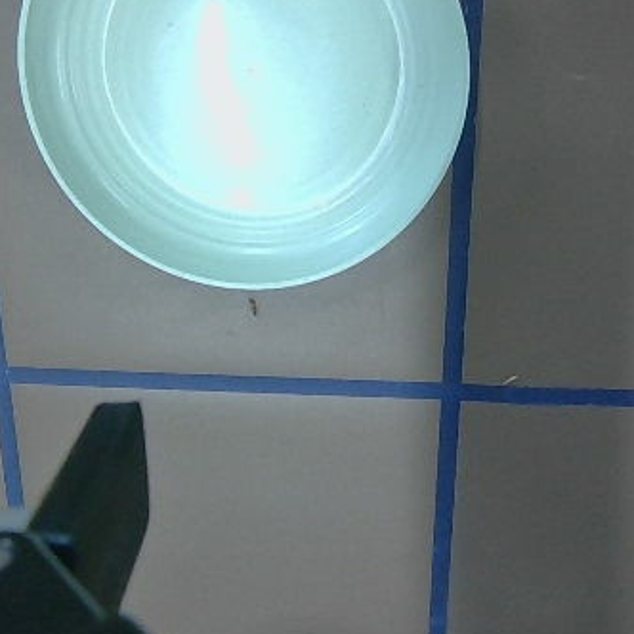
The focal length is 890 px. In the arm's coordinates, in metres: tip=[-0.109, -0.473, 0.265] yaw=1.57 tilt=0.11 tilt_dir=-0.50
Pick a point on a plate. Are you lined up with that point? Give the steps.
Plate: pixel (245, 42)
Where the gripper would land: (414, 121)
Gap right in the picture ≈ -0.076 m
Gap up in the picture ≈ 0.034 m
Picture right, in the arm's axes = (cos(yaw), sin(yaw)) = (cos(1.57), sin(1.57)) = (0.001, 1.000)
Picture up, in the arm's axes = (-sin(yaw), cos(yaw)) = (-1.000, 0.001)
Move = gap right * picture right + gap up * picture up = -0.076 * (0.001, 1.000) + 0.034 * (-1.000, 0.001) = (-0.034, -0.076) m
New position = tip + move = (-0.109, -0.473) + (-0.034, -0.076) = (-0.143, -0.549) m
Distance to move = sqrt((-0.034)^2 + (-0.076)^2) = 0.083 m
Lined up (within 0.02 m)? 0.083 >= 0.02, so no
